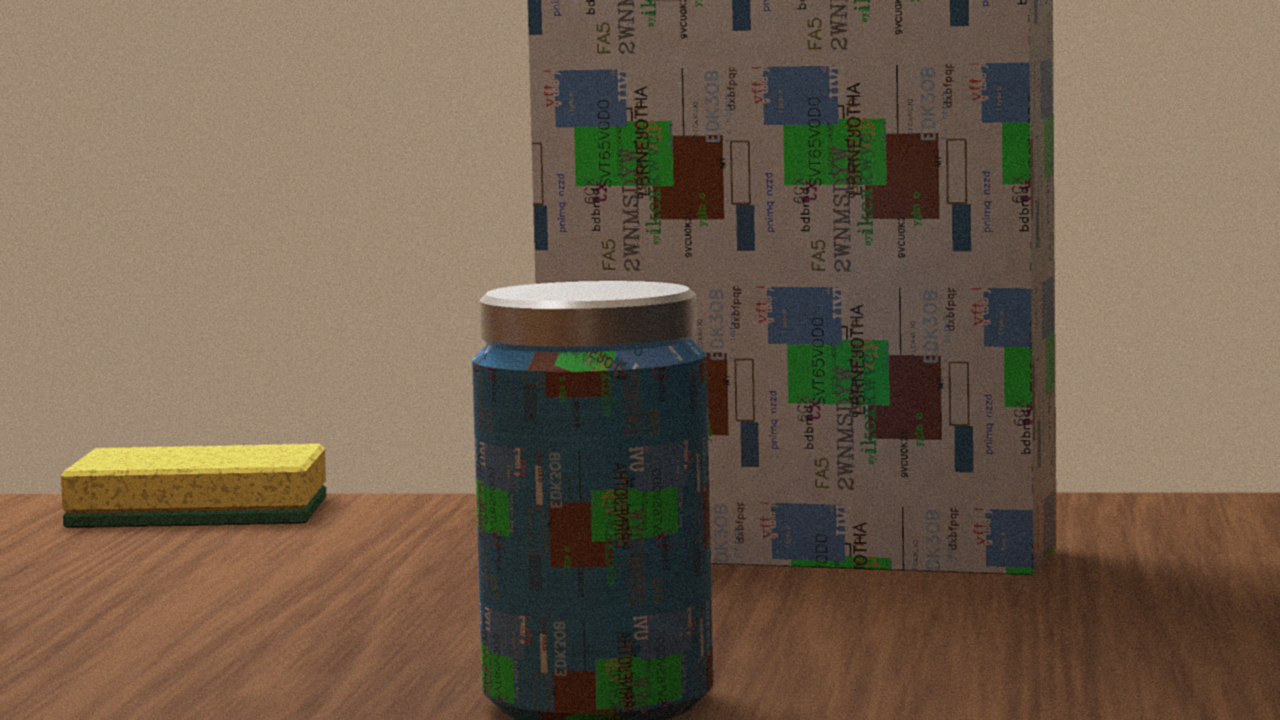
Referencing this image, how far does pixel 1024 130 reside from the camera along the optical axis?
1.072 m

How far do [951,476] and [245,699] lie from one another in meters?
0.300

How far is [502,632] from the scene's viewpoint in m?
0.880

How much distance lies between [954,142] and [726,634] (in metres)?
0.207

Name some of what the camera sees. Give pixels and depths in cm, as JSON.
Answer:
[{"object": "sponge", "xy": [194, 486], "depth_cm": 123.7}]

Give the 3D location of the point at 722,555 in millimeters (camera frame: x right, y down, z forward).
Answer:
(31, 74, 1126)

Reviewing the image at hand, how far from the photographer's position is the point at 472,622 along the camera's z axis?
1.032 meters

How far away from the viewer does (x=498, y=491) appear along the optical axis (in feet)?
2.871

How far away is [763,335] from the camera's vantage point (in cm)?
111.0

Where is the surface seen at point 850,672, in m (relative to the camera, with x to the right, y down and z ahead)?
(0.067, 0.099, 0.941)

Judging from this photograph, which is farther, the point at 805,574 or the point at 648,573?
the point at 805,574

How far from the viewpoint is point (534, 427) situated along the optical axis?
0.863 meters

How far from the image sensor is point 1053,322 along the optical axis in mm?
1126

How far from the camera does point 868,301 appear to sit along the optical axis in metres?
1.097

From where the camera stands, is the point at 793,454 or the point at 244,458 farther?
the point at 244,458

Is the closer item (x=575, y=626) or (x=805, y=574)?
(x=575, y=626)

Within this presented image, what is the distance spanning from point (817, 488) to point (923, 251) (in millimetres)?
99

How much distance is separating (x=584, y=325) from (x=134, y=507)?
43.4cm
